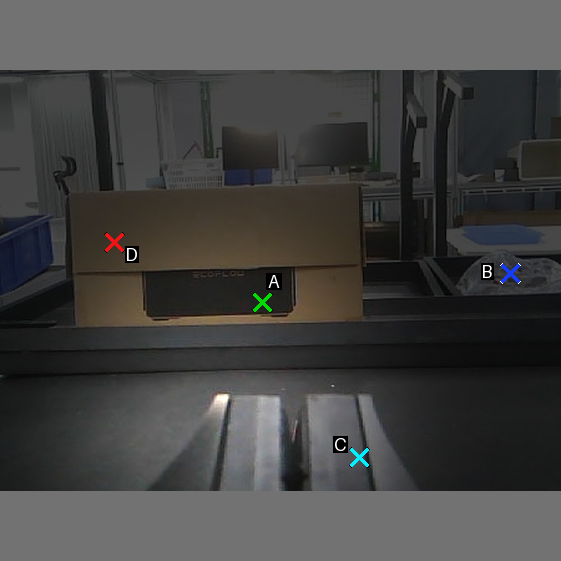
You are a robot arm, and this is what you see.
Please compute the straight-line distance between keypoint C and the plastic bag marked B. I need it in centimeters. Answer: 171.2
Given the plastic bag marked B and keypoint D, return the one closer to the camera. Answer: keypoint D
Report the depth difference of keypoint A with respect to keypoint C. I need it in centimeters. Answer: 90.2
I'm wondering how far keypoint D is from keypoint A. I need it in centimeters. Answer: 25.8
